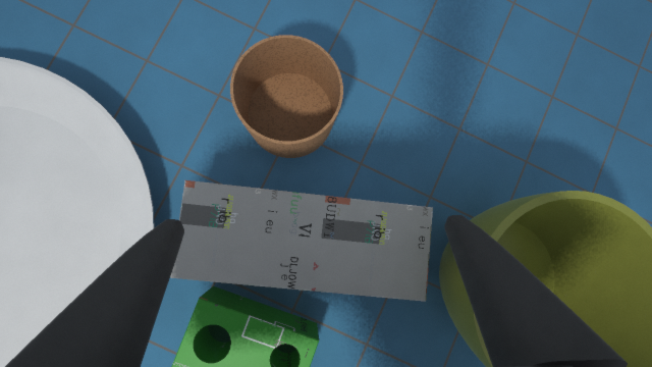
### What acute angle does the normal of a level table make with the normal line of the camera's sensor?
Roughly 7°.

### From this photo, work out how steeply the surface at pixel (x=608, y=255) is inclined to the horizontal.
Roughly 81°.

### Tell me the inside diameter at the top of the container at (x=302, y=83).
Roughly 5.5 cm.

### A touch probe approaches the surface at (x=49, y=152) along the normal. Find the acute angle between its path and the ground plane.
Roughly 90°.

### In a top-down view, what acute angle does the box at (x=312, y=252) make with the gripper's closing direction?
Roughly 7°.

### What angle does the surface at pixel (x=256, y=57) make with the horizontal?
Roughly 89°.

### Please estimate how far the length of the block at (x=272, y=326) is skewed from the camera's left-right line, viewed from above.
Roughly 20°.

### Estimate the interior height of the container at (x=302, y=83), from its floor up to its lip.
Roughly 4.2 cm.

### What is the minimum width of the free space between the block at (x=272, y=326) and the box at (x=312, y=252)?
Roughly 1.1 cm.

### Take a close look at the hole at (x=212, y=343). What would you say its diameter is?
Roughly 2.0 cm.

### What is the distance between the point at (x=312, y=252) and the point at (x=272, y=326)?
Roughly 4.6 cm.

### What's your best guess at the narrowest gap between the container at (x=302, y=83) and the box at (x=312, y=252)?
Roughly 2.3 cm.

